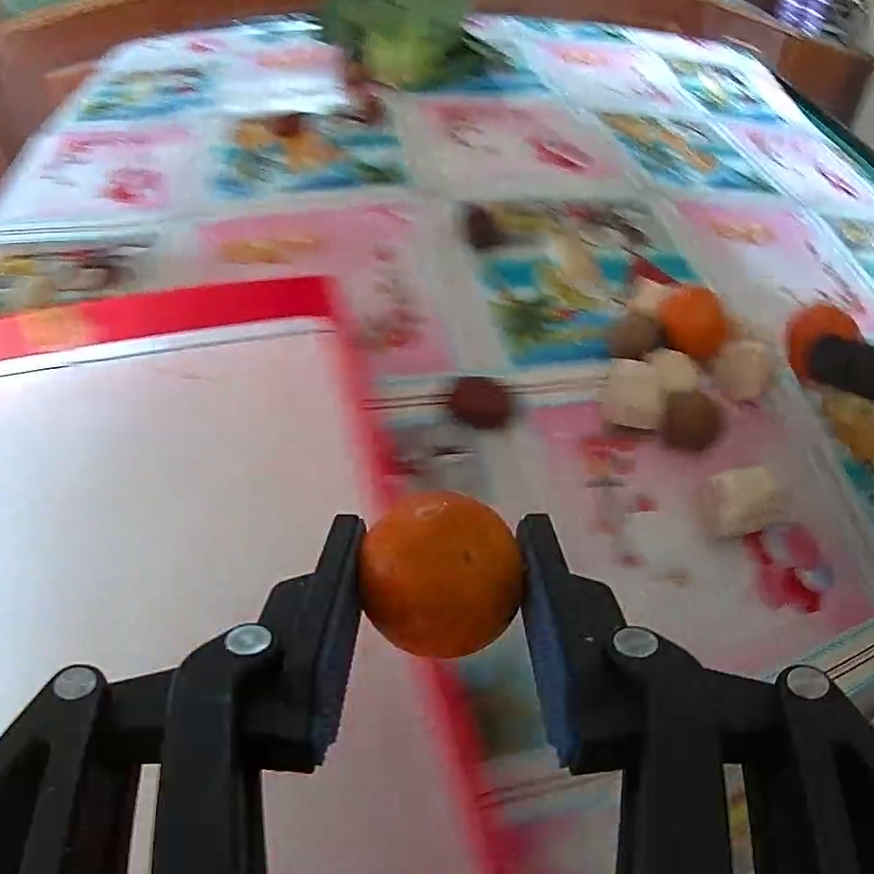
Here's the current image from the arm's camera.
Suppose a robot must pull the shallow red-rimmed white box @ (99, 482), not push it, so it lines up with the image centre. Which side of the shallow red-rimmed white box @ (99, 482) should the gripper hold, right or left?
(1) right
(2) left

(1)

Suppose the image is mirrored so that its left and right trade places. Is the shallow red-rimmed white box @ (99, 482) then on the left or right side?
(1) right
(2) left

(1)

